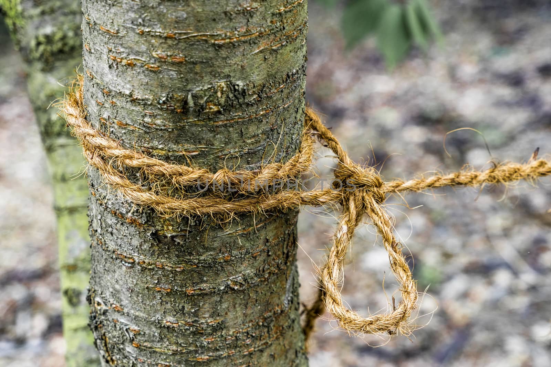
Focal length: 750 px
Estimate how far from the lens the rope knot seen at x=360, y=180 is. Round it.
about 42 centimeters
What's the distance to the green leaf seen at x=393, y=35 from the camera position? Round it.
about 73 centimeters
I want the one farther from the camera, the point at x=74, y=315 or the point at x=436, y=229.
the point at x=436, y=229
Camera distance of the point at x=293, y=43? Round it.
about 39 centimeters
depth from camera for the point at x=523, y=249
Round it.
about 86 centimeters
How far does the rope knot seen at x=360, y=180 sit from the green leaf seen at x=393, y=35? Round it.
about 34 centimeters
